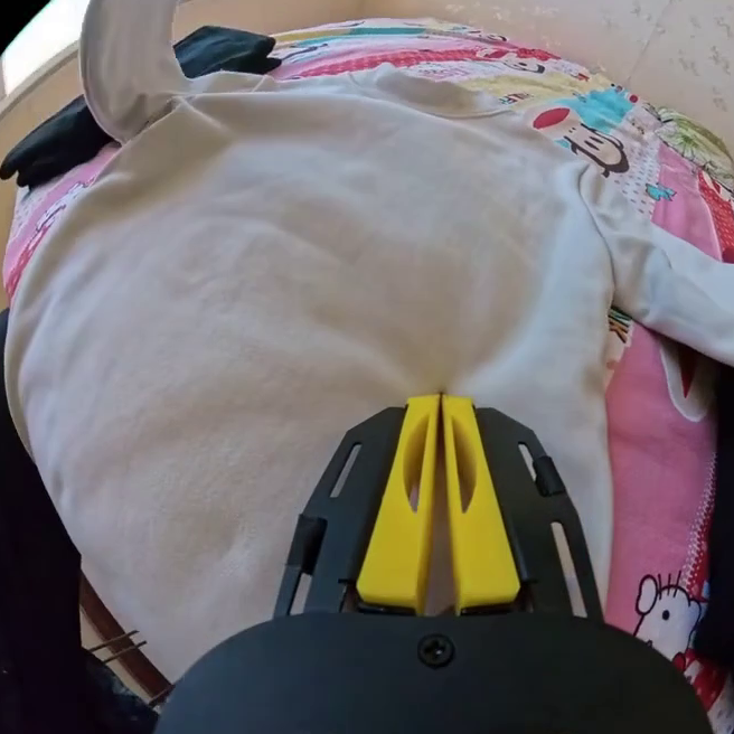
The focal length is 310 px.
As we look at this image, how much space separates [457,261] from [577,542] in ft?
0.520

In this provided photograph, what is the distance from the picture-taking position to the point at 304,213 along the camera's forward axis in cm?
18.2

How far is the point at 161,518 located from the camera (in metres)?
0.109

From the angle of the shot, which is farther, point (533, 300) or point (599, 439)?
point (533, 300)

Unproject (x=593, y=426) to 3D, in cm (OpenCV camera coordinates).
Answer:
(11.0, 2.7, 12.4)

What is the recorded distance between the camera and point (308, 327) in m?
0.148

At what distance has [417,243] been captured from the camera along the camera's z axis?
0.176 metres

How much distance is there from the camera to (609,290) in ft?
0.549

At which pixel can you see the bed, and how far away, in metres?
[669, 443], 0.124 metres

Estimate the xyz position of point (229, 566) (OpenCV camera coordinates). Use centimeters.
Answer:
(-5.7, 7.4, 10.2)

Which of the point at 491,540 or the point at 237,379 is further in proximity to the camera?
the point at 237,379

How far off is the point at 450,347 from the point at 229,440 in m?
0.109

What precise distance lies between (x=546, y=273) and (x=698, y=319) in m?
0.112

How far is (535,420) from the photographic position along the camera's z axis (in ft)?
0.420

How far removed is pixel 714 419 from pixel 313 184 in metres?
0.333

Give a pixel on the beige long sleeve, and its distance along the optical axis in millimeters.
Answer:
(290, 286), 158 millimeters

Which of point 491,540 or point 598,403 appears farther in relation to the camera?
point 598,403

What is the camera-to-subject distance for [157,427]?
124 mm

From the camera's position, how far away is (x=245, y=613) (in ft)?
0.310
